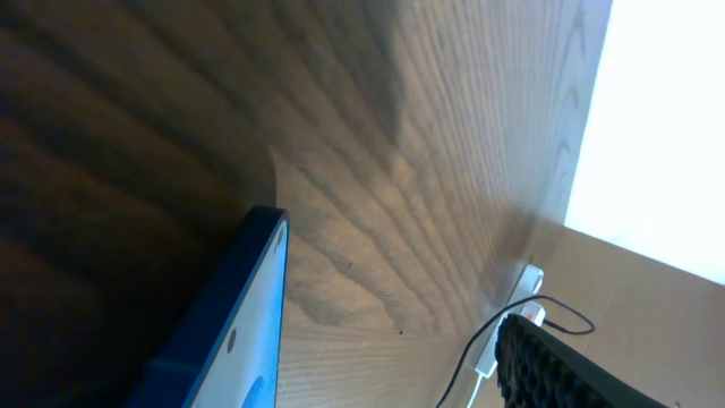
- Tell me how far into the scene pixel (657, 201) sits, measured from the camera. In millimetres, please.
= 661
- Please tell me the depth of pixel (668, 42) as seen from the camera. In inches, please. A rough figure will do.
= 14
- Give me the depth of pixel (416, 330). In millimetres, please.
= 241
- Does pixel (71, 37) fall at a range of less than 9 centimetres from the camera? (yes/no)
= yes
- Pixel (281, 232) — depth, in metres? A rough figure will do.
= 0.08
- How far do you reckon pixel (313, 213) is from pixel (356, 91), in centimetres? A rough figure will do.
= 4
